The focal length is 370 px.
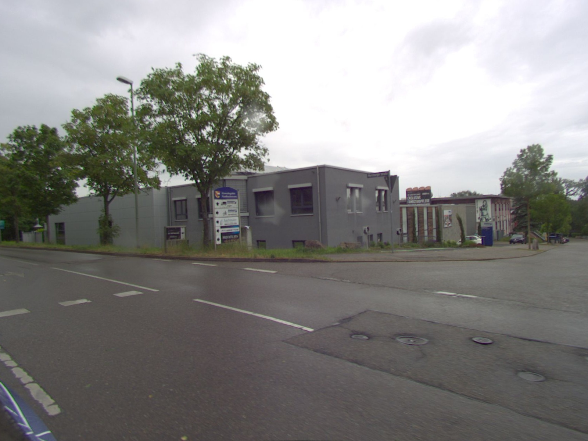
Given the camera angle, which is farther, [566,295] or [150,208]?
[150,208]

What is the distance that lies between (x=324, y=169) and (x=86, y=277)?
1636 centimetres

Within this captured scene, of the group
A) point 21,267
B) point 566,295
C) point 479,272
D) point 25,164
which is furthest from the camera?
point 25,164

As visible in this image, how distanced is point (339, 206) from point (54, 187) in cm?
2142

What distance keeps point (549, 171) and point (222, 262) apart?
26151mm

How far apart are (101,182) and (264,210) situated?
10893 millimetres

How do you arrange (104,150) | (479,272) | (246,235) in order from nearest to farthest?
(479,272), (246,235), (104,150)

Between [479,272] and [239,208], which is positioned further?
[239,208]

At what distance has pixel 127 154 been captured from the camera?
21.2 m

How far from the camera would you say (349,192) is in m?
27.2

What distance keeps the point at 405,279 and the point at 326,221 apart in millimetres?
15653

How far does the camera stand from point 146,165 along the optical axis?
23.2 m

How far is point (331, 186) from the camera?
24836 millimetres

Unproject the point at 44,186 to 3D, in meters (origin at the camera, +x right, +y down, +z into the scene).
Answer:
(-18.67, -2.48, 28.02)

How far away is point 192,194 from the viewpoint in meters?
32.9

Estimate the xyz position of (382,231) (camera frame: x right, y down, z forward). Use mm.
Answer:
(7512, 911, 30887)

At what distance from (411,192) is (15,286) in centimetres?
6905

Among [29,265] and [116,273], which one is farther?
[29,265]

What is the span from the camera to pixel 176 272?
11.3 m

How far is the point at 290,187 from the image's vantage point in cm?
2576

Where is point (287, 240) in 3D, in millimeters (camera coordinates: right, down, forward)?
(-463, 1416, 26328)

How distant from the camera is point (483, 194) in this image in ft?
214

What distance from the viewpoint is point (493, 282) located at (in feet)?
26.1
